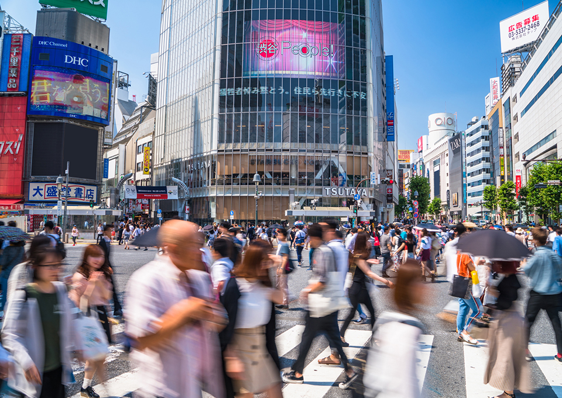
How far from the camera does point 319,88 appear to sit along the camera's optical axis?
1849 inches

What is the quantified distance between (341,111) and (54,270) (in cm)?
4638

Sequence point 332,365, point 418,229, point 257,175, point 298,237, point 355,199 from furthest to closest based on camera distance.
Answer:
point 257,175 > point 355,199 > point 298,237 > point 418,229 > point 332,365

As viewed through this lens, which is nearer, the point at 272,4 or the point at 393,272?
the point at 393,272

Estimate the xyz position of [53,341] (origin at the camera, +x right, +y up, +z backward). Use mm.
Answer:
(-1870, -1172, -3189)

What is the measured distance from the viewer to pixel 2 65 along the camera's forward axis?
51.0 metres

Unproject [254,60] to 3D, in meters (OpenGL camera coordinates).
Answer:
(-3.27, 16.99, -47.59)

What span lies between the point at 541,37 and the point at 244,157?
43.6 m

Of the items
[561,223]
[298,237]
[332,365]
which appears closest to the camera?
[332,365]

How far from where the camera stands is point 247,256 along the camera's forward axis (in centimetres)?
370

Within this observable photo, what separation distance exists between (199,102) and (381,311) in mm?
48130

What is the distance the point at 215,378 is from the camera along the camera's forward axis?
2611 mm

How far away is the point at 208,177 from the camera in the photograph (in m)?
49.8

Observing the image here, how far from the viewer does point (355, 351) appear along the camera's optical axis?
6.11 meters

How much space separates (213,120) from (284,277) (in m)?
42.8

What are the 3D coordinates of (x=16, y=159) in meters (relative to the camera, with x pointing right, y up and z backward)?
(-34.24, 5.12, -50.25)

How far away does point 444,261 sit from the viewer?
20.3 meters

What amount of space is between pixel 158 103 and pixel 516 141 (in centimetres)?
6334

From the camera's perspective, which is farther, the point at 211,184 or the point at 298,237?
the point at 211,184

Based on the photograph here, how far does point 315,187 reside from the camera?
4675 cm

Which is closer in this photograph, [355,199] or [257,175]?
[355,199]

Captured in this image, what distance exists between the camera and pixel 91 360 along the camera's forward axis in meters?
4.12

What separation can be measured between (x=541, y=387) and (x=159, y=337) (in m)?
4.94
